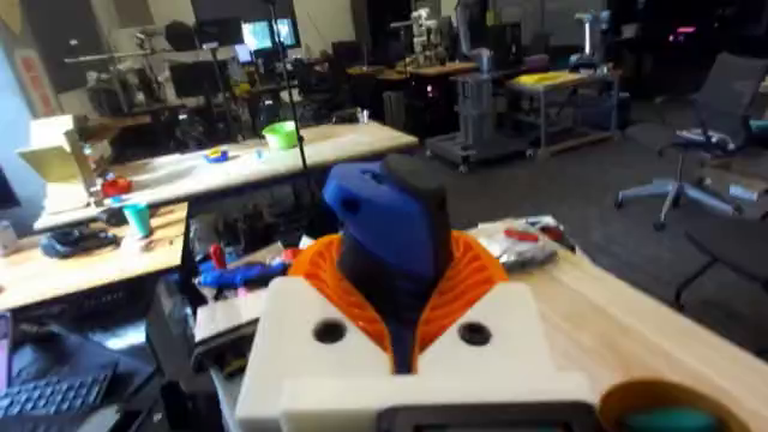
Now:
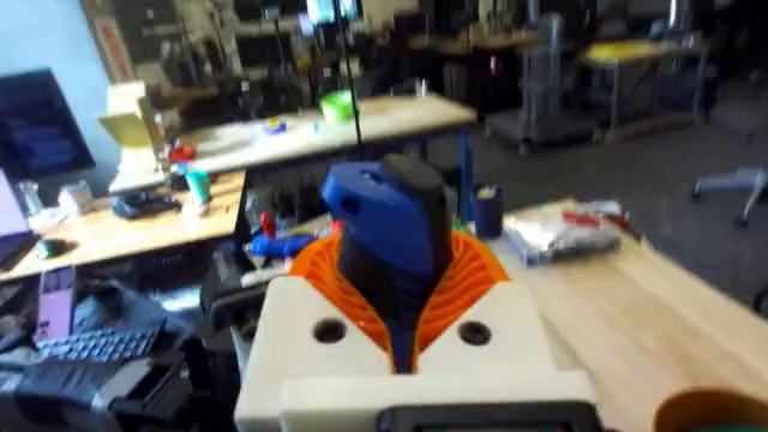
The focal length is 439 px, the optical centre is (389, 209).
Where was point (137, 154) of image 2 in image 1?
[65, 188]
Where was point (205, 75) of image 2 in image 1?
[137, 103]
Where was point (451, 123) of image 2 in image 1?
[394, 146]
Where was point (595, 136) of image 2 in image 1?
[528, 153]
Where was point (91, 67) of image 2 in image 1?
[11, 99]
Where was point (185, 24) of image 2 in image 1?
[112, 53]
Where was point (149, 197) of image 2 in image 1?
[82, 233]
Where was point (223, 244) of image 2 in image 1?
[167, 277]
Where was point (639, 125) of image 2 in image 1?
[565, 144]
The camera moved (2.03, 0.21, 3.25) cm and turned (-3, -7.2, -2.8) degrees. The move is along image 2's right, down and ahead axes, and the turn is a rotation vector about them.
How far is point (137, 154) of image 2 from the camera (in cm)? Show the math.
Match in image 1: (65, 188)
Lens distortion: small
Without the rotation = (65, 188) rotated by (3, 7.2, 2.8) degrees = (144, 154)
Shift in x = 144 - 137 = 7 px, too small to triangulate
Depth by eye ≈ 222.4 cm
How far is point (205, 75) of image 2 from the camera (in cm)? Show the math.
Match in image 1: (137, 103)
Lens distortion: small
Without the rotation = (137, 103) rotated by (3, 7.2, 2.8) degrees = (208, 75)
Shift in x = 208 - 205 = 3 px, too small to triangulate
Depth by eye ≈ 434.4 cm
